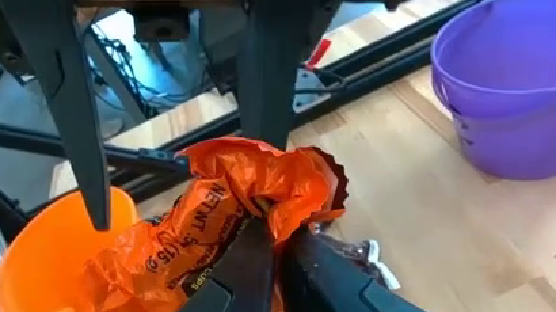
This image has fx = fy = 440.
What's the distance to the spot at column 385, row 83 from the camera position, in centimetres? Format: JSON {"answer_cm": 58.6}
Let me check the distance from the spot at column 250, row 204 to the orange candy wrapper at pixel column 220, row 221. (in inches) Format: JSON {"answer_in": 0.4}
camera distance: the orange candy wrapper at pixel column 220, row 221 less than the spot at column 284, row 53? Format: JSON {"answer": true}
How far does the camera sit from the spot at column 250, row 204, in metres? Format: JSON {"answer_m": 0.099}
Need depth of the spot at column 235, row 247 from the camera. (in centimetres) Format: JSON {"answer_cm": 8.8}
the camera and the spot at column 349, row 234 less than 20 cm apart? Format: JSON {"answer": false}
